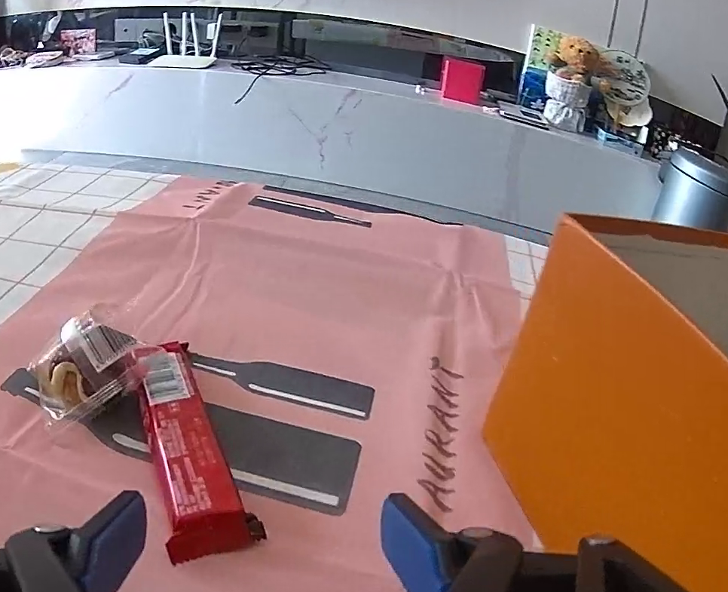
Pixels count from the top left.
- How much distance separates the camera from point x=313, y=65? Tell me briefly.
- Along the camera's viewing axis, point x=313, y=65 is 1768 millimeters out.
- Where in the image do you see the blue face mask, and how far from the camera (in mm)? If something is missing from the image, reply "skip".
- skip
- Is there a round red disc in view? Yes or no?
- no
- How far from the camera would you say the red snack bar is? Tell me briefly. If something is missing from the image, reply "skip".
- Looking through the camera, the red snack bar is about 193 millimeters away.
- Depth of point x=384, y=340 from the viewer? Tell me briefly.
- The z-distance from the camera to point x=384, y=340 is 310 millimeters.
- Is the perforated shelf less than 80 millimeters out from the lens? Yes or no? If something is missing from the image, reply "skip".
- skip
